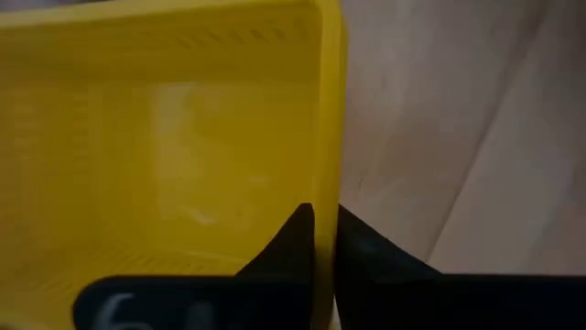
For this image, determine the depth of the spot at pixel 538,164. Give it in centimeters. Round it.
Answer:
16 cm from the camera.
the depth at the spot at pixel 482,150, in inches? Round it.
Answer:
It's about 6 in away.
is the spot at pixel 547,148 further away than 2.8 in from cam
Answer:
Yes
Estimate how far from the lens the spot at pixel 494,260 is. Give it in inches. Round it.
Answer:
It's about 7 in away.
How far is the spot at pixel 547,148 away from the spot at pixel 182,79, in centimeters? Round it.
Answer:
~20 cm
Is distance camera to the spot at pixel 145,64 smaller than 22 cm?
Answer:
Yes
